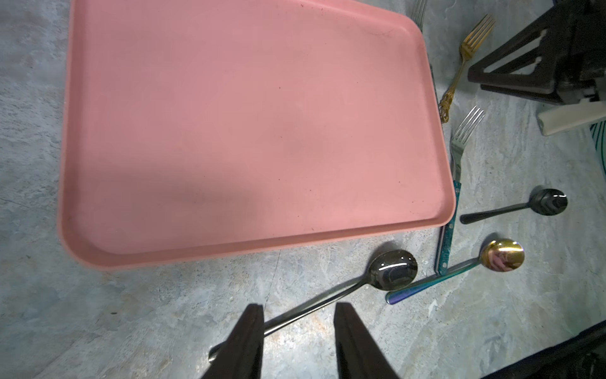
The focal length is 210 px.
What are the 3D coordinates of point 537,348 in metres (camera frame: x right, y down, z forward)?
(0.325, 0.202, 0.290)

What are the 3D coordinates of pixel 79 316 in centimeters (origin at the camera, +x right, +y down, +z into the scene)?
(-15.5, 8.3, 14.9)

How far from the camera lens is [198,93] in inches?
7.77

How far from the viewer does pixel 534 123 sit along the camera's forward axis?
0.374m

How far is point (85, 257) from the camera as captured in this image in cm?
14.9

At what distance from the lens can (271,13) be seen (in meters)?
0.237

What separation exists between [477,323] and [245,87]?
375mm

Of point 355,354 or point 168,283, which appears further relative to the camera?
point 168,283

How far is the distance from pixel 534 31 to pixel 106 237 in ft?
1.356

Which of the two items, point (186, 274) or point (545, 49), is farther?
point (545, 49)

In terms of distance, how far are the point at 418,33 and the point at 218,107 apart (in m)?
0.294

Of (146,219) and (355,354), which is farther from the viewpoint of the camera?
(146,219)

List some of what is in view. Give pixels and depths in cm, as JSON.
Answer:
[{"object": "pink tray", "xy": [230, 131], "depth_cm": 20.1}, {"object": "black spoon", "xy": [392, 268], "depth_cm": 21.4}]

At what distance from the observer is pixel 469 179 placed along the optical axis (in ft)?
0.980

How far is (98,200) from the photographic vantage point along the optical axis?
0.161m

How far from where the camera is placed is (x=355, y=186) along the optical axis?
9.22 inches

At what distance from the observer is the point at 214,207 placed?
186mm

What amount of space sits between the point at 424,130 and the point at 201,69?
0.903 ft
